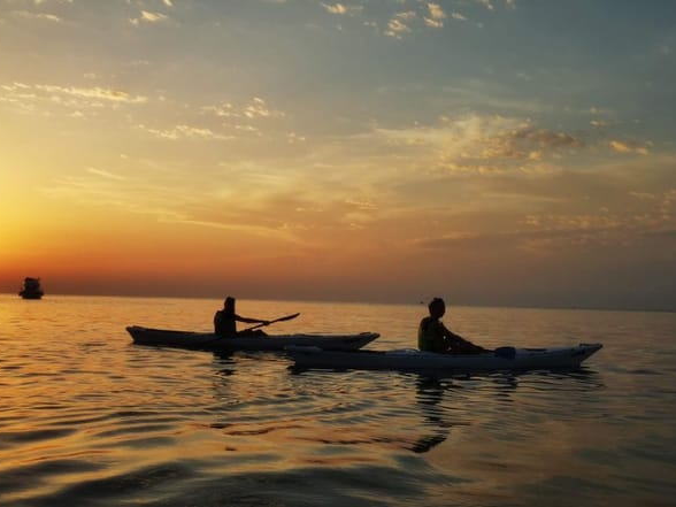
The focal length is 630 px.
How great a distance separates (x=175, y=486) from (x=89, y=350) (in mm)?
22151

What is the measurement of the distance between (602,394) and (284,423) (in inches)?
412

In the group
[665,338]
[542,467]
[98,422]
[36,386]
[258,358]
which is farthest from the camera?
[665,338]

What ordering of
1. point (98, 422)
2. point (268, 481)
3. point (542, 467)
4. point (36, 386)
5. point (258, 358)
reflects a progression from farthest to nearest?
point (258, 358)
point (36, 386)
point (98, 422)
point (542, 467)
point (268, 481)

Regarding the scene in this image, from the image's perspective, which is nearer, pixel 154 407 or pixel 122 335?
pixel 154 407

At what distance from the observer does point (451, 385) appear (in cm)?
1863

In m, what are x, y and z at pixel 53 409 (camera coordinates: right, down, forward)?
(-5.72, 3.14, 12.32)

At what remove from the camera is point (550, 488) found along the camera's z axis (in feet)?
26.9

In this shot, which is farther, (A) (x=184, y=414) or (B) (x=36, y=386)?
(B) (x=36, y=386)

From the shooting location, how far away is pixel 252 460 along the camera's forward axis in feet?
28.3

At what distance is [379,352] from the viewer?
21.5 metres

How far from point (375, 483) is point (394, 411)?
6.02m

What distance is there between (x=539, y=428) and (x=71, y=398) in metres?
9.95

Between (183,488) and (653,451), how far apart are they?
8084mm

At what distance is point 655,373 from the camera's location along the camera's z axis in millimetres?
24640

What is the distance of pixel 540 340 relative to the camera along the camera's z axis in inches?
1786

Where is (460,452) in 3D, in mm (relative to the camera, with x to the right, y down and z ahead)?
(1869, 3068, 9877)

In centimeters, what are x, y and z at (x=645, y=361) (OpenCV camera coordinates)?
(1387, 491, 2963)

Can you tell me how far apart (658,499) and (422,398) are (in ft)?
26.4

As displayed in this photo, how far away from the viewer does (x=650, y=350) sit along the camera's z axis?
37367mm

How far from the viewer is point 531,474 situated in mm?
8801

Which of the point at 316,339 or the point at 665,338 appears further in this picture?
the point at 665,338

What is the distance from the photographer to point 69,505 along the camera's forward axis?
6.31 meters
